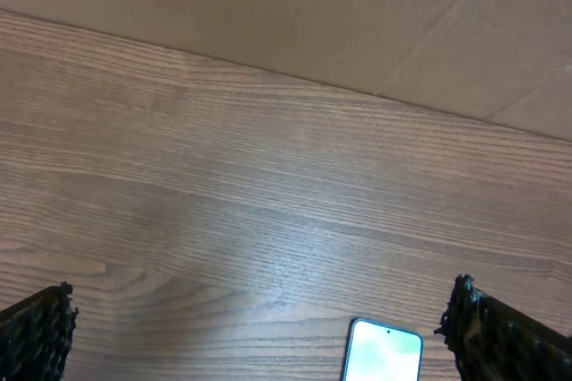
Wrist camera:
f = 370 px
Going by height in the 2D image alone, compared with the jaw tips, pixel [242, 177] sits higher.
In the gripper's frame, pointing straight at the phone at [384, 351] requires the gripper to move down.
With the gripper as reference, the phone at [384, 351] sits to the right.
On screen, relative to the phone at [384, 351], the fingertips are higher.
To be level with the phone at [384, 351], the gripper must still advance 19cm.
